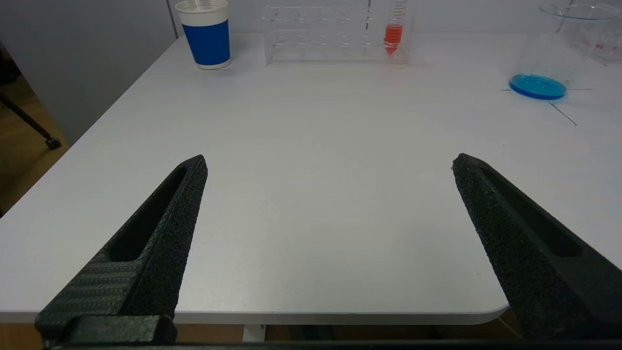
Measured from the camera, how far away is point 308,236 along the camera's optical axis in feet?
0.840

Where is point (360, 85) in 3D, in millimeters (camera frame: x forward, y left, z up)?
(464, -78, 129)

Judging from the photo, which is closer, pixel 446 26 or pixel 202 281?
pixel 202 281

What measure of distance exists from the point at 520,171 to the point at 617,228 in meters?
0.084

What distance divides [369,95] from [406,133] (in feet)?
0.337

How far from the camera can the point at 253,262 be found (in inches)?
9.36

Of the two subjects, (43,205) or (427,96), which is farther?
(427,96)

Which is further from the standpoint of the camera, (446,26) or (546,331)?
(446,26)

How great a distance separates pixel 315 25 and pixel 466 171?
46.4 centimetres

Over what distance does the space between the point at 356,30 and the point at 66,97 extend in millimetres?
799

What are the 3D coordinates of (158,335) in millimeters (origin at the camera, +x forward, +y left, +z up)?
(58, 28, -31)

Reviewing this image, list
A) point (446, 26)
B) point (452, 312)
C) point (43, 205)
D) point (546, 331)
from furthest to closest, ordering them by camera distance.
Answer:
1. point (446, 26)
2. point (43, 205)
3. point (452, 312)
4. point (546, 331)

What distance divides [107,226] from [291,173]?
16.8cm

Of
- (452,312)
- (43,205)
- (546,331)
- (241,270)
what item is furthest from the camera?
(43,205)

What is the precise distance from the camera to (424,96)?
0.438m

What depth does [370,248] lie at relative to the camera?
0.809 feet

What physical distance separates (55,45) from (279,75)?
613 millimetres

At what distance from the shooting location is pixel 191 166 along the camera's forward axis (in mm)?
110

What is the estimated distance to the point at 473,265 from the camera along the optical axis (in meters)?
0.234

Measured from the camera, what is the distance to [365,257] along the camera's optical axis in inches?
9.47

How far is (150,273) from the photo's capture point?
75mm

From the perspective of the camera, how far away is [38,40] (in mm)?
723

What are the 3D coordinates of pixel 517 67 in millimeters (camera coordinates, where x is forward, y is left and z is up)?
(449, -303, 152)
